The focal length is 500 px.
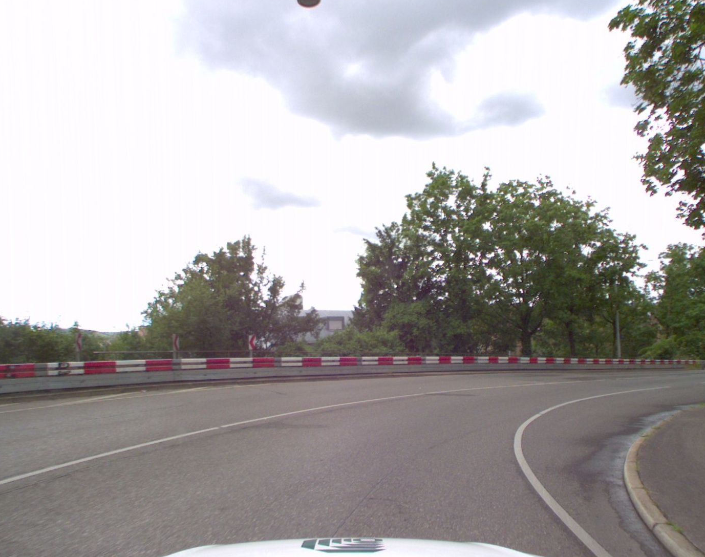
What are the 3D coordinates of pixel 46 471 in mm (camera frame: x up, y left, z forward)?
(-2223, 3608, 5456)

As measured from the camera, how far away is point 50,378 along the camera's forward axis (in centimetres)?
1229

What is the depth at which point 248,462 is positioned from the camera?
6.33 m

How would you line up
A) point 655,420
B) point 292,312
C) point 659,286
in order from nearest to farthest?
point 655,420
point 292,312
point 659,286

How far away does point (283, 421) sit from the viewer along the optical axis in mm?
9743

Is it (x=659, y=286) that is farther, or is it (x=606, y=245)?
(x=659, y=286)

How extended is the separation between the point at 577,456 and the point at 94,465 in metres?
6.70

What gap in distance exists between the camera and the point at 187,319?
1861 cm

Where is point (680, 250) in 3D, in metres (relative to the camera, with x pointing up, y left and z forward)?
(2.68, -34.93, 55.36)

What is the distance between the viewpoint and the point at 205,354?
19519mm

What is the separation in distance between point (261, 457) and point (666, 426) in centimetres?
796

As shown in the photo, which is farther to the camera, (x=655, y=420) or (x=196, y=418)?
(x=655, y=420)

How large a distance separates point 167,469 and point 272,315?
16985mm

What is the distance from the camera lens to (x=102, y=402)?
11.5 metres

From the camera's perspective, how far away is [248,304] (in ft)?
68.7

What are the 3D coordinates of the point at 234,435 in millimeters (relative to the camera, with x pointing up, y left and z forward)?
(-2607, 2000, 7999)

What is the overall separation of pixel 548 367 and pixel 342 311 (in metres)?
37.6

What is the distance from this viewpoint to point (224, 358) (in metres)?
19.8

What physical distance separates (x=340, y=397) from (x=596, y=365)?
86.3 ft

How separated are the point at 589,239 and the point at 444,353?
51.6 ft

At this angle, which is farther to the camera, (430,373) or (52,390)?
(430,373)

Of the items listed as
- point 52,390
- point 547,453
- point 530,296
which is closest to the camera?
point 547,453

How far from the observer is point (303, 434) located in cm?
837
